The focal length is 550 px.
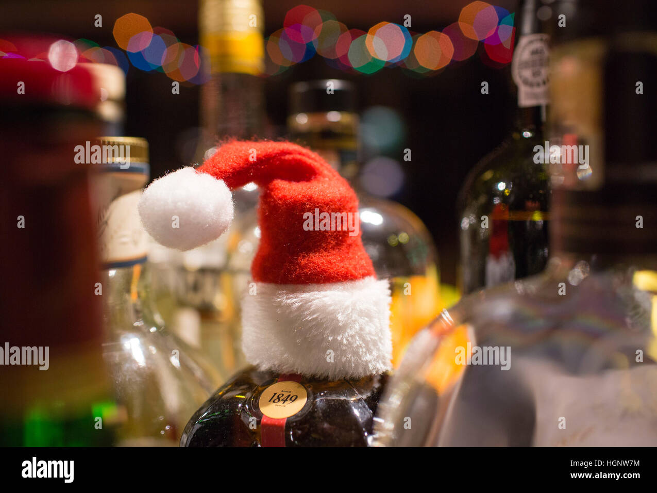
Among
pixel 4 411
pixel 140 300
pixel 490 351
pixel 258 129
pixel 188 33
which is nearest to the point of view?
pixel 4 411

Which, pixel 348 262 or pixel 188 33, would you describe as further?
pixel 188 33

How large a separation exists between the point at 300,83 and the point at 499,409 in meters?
0.38

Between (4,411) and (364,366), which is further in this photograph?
(364,366)

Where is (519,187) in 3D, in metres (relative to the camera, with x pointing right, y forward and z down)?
(0.16, 0.46, -0.05)

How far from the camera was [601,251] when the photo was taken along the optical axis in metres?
0.28

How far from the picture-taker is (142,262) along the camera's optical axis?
418 millimetres

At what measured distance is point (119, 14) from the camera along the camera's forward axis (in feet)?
3.32

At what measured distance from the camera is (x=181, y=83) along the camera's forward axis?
4.21 ft

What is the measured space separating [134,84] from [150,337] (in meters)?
0.98

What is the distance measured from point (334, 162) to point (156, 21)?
72 centimetres

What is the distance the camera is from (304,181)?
0.34 m

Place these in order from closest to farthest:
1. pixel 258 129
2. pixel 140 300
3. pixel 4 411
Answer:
pixel 4 411
pixel 140 300
pixel 258 129

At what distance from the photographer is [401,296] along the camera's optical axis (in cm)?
55

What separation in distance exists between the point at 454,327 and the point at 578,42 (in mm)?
167

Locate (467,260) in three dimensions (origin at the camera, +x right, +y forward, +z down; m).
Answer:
(0.13, 0.51, 0.01)

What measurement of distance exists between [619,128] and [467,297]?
5.8 inches

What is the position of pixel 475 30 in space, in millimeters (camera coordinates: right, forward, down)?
(317, 1188, -465)

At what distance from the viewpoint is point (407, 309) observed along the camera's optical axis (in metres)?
0.56

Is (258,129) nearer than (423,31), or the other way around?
(258,129)

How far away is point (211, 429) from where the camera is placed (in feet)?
1.11

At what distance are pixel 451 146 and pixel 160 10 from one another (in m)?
0.70

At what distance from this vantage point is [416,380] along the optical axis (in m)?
0.32
